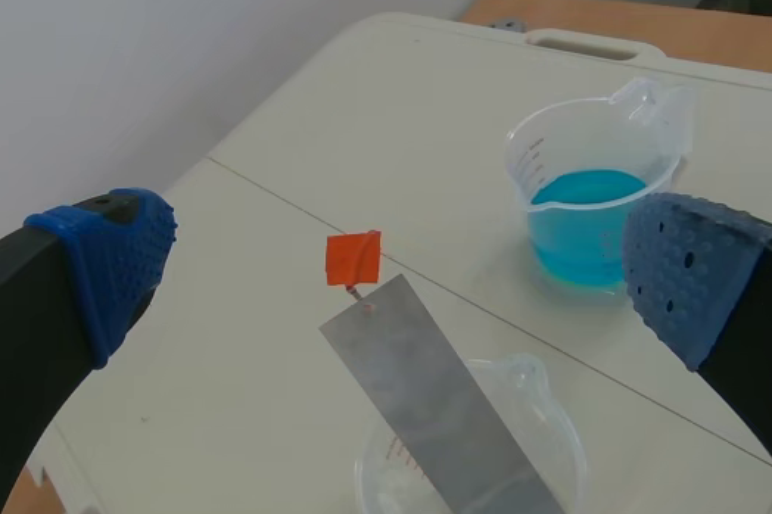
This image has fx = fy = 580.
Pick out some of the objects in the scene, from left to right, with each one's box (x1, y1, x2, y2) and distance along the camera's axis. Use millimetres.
- clear plastic measuring cup: [505, 78, 694, 286]; 383 mm
- blue liquid: [529, 169, 645, 286]; 328 mm

